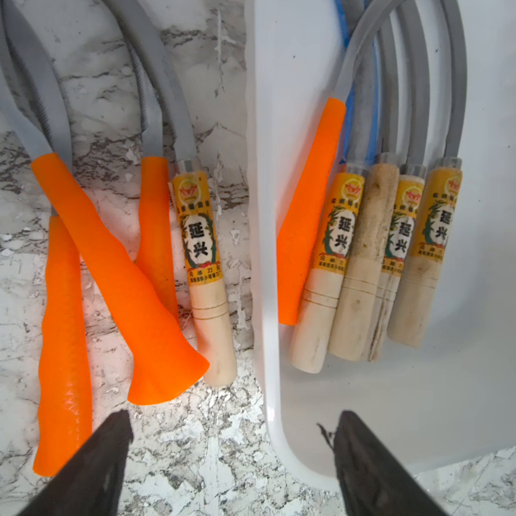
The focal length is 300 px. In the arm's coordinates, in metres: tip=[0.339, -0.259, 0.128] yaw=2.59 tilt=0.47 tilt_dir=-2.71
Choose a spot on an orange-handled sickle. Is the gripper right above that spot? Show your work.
Orange-handled sickle: at (64, 412)
Going straight down, the gripper lands at: (188, 336)
Offset right in the image ~ -0.073 m
Offset up in the image ~ -0.042 m
Image right, in the arm's axes = (cos(yaw), sin(yaw)) = (cos(2.59), sin(2.59)) = (-0.852, 0.524)
Image up, in the arm's axes = (-sin(yaw), cos(yaw)) = (-0.524, -0.852)
Move = offset right * image right + offset up * image up = -0.073 * (-0.852, 0.524) + (-0.042) * (-0.524, -0.852) = (0.084, -0.002) m
Goal = tip + move = (0.339, -0.259) + (0.084, -0.002) = (0.423, -0.261) m
Distance to move = sqrt(0.084**2 + (-0.002)**2) = 0.084 m
Lined up (within 0.02 m)? 0.084 >= 0.02, so no
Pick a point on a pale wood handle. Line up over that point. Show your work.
Pale wood handle: at (349, 335)
Going straight down, the gripper lands at: (188, 336)
Offset right in the image ~ 0.106 m
Offset up in the image ~ -0.008 m
Image right, in the arm's axes = (cos(yaw), sin(yaw)) = (cos(2.59), sin(2.59)) = (-0.852, 0.524)
Image up, in the arm's axes = (-sin(yaw), cos(yaw)) = (-0.524, -0.852)
Move = offset right * image right + offset up * image up = 0.106 * (-0.852, 0.524) + (-0.008) * (-0.524, -0.852) = (-0.086, 0.062) m
Goal = tip + move = (0.339, -0.259) + (-0.086, 0.062) = (0.253, -0.197) m
Distance to move = sqrt((-0.086)**2 + 0.062**2) = 0.106 m
Already lined up (within 0.02 m)? 0.106 >= 0.02, so no
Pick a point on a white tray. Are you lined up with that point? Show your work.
White tray: at (495, 381)
Going straight down, the gripper lands at: (188, 336)
Offset right in the image ~ 0.224 m
Offset up in the image ~ -0.047 m
Image right, in the arm's axes = (cos(yaw), sin(yaw)) = (cos(2.59), sin(2.59)) = (-0.852, 0.524)
Image up, in the arm's axes = (-sin(yaw), cos(yaw)) = (-0.524, -0.852)
Move = offset right * image right + offset up * image up = 0.224 * (-0.852, 0.524) + (-0.047) * (-0.524, -0.852) = (-0.166, 0.157) m
Goal = tip + move = (0.339, -0.259) + (-0.166, 0.157) = (0.173, -0.102) m
Distance to move = sqrt((-0.166)**2 + 0.157**2) = 0.228 m
Lined up (within 0.02 m)? 0.228 >= 0.02, so no
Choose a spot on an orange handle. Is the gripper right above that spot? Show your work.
Orange handle: at (299, 228)
Going straight down, the gripper lands at: (188, 336)
Offset right in the image ~ 0.075 m
Offset up in the image ~ 0.059 m
Image right, in the arm's axes = (cos(yaw), sin(yaw)) = (cos(2.59), sin(2.59)) = (-0.852, 0.524)
Image up, in the arm's axes = (-sin(yaw), cos(yaw)) = (-0.524, -0.852)
Move = offset right * image right + offset up * image up = 0.075 * (-0.852, 0.524) + 0.059 * (-0.524, -0.852) = (-0.095, -0.011) m
Goal = tip + move = (0.339, -0.259) + (-0.095, -0.011) = (0.244, -0.270) m
Distance to move = sqrt((-0.095)**2 + (-0.011)**2) = 0.096 m
Lined up (within 0.02 m)? 0.096 >= 0.02, so no
